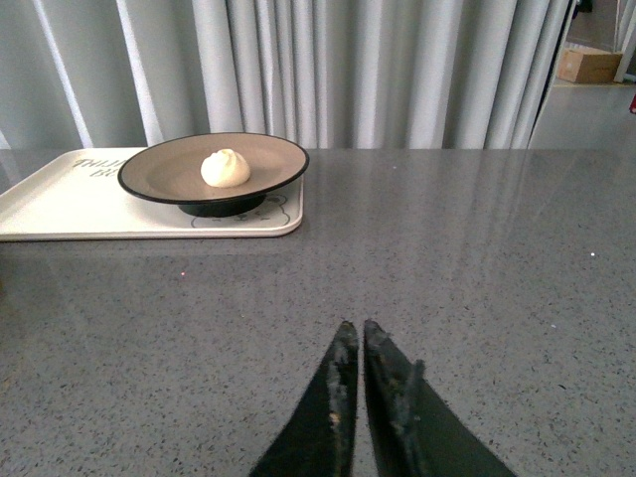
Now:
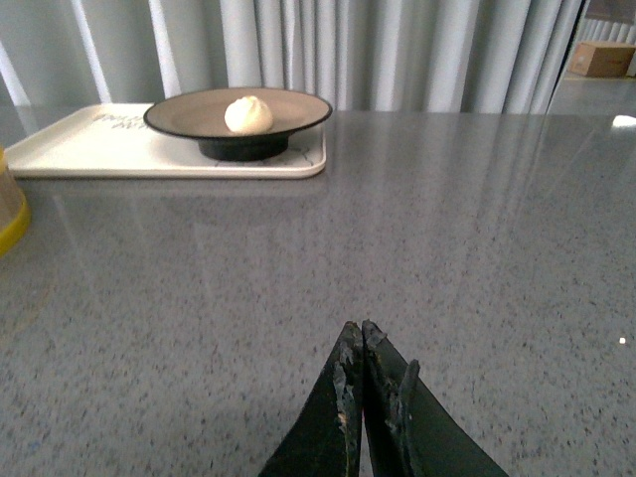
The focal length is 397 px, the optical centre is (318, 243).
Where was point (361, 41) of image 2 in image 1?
[341, 80]
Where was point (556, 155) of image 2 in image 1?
[536, 198]
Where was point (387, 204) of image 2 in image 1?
[362, 266]
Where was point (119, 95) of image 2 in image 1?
[100, 137]
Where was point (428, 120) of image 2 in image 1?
[410, 159]
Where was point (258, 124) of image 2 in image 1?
[235, 178]
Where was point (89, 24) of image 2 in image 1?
[68, 70]
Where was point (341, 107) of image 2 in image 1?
[322, 146]
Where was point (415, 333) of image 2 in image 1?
hidden
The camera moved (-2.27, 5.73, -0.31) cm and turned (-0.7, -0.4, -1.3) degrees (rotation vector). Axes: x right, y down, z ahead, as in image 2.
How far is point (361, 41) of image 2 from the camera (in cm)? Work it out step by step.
In image 1: (341, 80)
Lens distortion: small
Corrected for the turn = (341, 80) rotated by (0.7, 0.4, 1.3) degrees = (348, 75)
Shift in y = 75 − 41 = 34 px
Pixels from centre = 75 − 243 = -168 px
Depth = (focal length × move down − pixels from centre × move ahead) / shift = (397 × 5.73 − (-168) × (-0.31)) / 34 = (2274.81 − 52.08) / 34 = 2222.73 / 34 = 65.4 cm
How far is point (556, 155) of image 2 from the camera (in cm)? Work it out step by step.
In image 1: (536, 198)
Lens distortion: small
Corrected for the turn = (536, 198) rotated by (0.7, 0.4, 1.3) degrees = (541, 198)
Shift in y = 198 − 155 = 43 px
Pixels from centre = 198 − 243 = -45 px
Depth = (focal length × move down − pixels from centre × move ahead) / shift = (397 × 5.73 − (-45) × (-0.31)) / 43 = (2274.81 − 13.95) / 43 = 2260.86 / 43 = 52.6 cm
